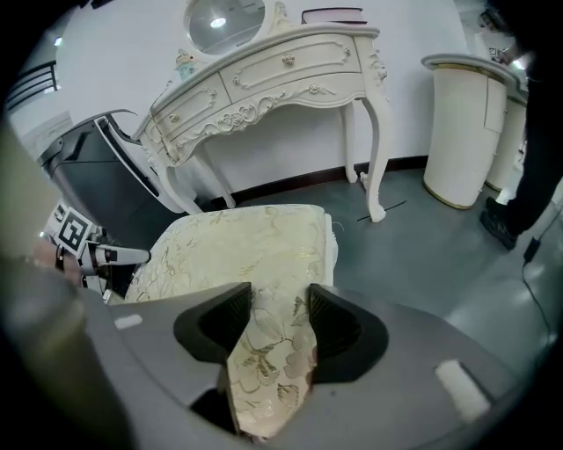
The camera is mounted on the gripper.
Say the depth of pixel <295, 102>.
11.8 inches

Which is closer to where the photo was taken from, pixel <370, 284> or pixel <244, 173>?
pixel <370, 284>

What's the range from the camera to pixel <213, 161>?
33.2 inches

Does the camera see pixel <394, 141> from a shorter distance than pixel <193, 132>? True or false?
false

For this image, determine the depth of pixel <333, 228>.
24.3 inches

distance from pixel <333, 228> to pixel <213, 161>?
35.7 inches

